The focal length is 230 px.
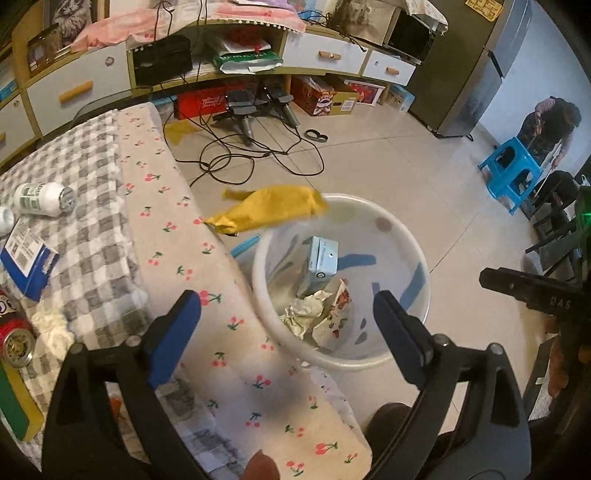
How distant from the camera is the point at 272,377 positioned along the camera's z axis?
0.138 m

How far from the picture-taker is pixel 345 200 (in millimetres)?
253

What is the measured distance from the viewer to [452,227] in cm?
75.7

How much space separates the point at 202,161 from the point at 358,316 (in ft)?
1.998

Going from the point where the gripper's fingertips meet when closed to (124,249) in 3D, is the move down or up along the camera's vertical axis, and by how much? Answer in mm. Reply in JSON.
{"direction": "up", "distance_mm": 20}

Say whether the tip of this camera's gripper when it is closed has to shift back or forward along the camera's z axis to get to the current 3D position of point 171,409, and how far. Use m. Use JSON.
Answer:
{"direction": "back", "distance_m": 0.025}

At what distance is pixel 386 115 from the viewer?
3.833ft

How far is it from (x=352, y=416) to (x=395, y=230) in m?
0.230

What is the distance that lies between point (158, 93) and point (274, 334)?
33.03 inches

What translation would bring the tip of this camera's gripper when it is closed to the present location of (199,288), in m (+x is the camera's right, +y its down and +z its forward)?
(-0.067, 0.010, 0.034)

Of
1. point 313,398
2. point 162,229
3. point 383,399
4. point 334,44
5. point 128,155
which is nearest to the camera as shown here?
point 313,398

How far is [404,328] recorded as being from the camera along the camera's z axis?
7.5 cm

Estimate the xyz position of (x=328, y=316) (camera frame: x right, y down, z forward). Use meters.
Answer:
(0.064, 0.128, 0.325)

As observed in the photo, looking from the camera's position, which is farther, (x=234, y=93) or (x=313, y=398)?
(x=234, y=93)

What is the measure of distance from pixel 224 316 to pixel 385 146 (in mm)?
1043

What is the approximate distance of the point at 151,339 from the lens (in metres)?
0.068

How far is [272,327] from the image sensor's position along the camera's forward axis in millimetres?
165

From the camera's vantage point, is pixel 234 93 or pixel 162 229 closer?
pixel 162 229

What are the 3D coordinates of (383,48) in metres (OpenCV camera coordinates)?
(0.504, -0.943, 0.803)

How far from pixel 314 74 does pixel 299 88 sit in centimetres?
10.9

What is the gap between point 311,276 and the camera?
277 mm

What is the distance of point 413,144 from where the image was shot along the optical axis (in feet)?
3.421

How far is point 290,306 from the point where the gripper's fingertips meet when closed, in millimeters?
212

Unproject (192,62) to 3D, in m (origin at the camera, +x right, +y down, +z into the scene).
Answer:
(-0.346, -0.628, 0.613)

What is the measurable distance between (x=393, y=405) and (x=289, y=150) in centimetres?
82.2

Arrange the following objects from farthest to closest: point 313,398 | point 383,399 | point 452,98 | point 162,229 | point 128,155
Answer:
1. point 452,98
2. point 383,399
3. point 128,155
4. point 162,229
5. point 313,398

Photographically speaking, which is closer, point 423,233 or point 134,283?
point 134,283
